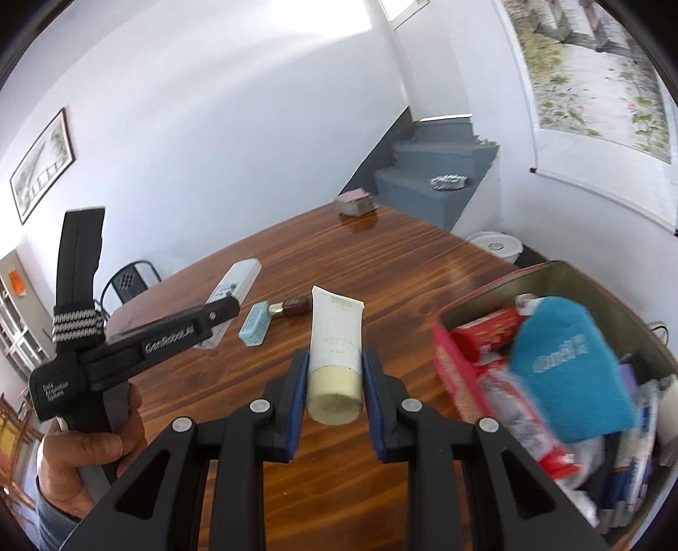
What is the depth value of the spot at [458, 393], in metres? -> Depth: 0.174 m.
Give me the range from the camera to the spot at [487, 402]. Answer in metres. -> Somewhere near 0.127 m.
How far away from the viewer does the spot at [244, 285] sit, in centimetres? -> 23.1 cm, roughly.
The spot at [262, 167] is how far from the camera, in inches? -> Depth: 65.4 in.
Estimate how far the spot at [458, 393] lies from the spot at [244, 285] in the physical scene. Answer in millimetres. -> About 205 mm, straight-line.
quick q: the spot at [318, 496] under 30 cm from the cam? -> yes
